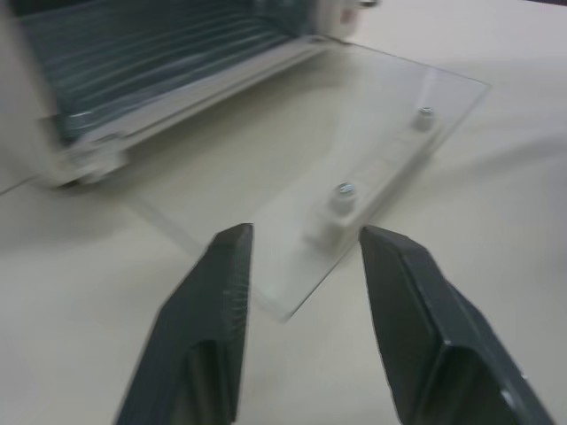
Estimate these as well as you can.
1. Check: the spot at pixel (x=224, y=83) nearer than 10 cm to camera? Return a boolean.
false
